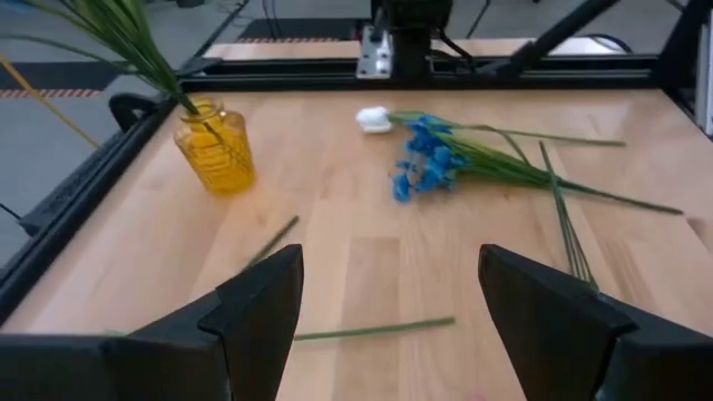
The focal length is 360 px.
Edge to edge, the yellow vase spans 66 mm.
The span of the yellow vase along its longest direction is 108 mm.
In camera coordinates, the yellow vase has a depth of 365 mm.
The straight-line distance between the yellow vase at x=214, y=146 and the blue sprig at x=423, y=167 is 220 mm.
